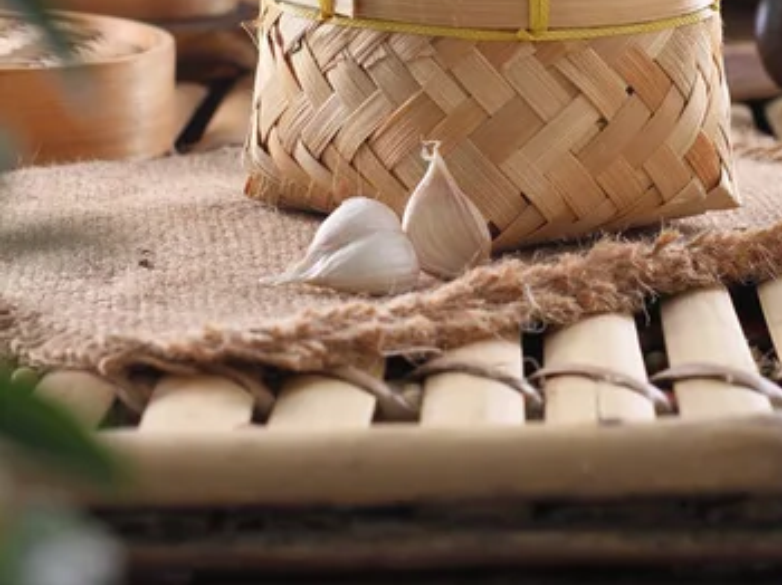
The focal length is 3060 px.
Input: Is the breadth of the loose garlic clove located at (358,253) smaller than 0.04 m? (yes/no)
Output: Yes
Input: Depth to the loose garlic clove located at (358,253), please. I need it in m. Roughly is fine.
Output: 0.80 m
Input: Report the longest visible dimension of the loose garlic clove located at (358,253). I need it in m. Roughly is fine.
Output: 0.04 m
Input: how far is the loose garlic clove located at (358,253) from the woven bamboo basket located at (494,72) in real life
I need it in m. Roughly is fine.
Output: 0.07 m
